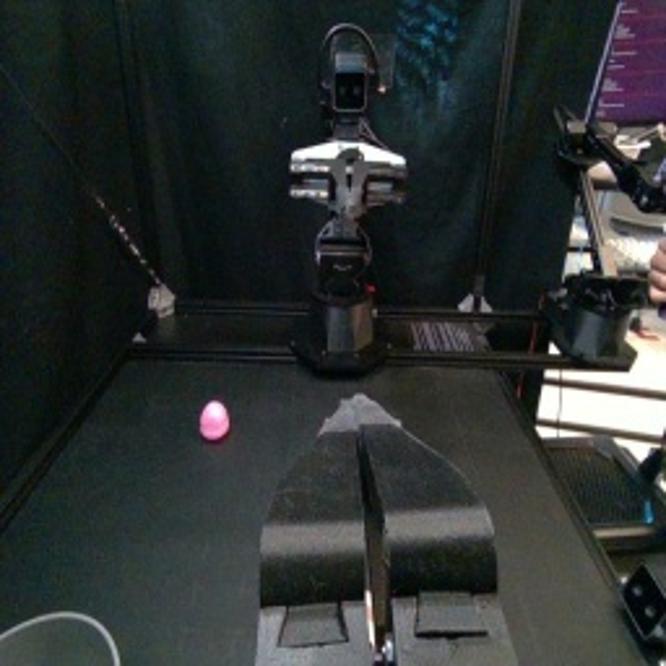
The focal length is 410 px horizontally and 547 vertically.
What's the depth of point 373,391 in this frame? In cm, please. 76.4 cm
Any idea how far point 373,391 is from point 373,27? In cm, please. 61.5 cm
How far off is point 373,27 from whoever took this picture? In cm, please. 91.0 cm
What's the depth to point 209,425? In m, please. 0.654 m
